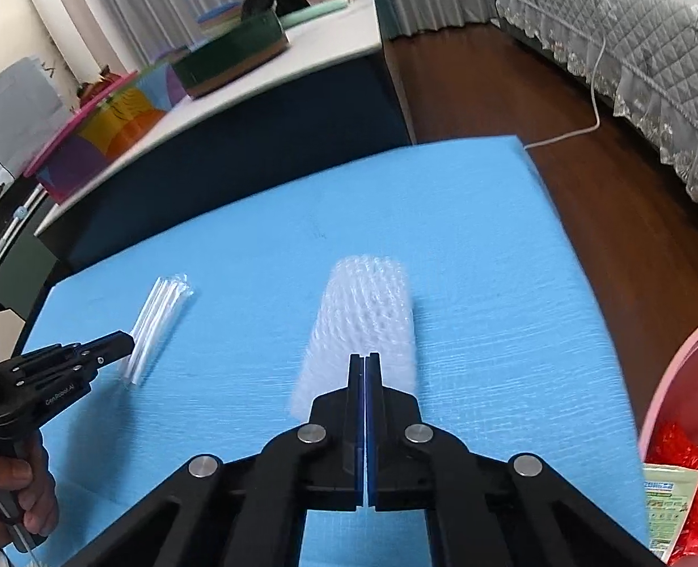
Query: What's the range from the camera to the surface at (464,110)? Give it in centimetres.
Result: 91.1 cm
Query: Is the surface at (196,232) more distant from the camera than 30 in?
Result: No
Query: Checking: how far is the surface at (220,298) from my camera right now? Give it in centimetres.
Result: 25.4 cm
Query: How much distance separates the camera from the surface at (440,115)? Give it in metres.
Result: 0.935 m
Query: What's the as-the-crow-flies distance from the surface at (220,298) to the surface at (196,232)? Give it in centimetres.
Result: 11.4 cm
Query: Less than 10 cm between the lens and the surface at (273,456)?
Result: Yes
